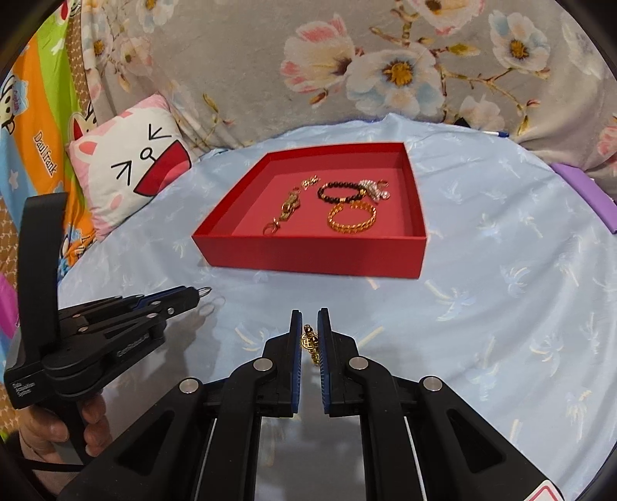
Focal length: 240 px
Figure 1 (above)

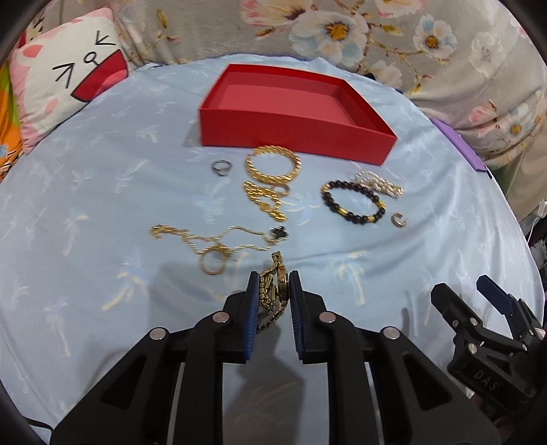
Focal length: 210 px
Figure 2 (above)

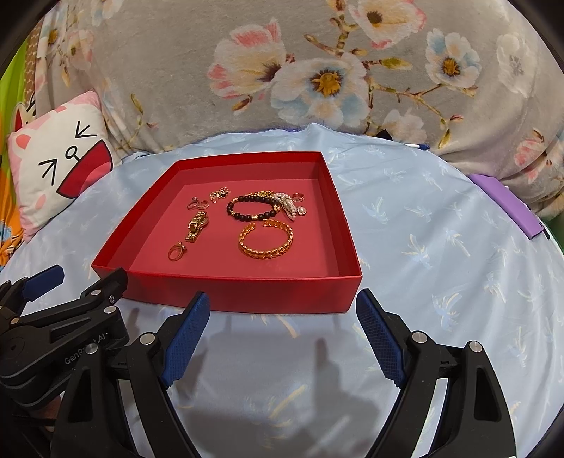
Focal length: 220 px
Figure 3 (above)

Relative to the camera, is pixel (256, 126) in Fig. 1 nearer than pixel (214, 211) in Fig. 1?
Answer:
no
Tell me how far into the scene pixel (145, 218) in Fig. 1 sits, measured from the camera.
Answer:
45.4 centimetres
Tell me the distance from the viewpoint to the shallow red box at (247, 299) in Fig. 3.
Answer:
15.9 centimetres
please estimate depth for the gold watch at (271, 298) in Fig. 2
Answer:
11.2 centimetres
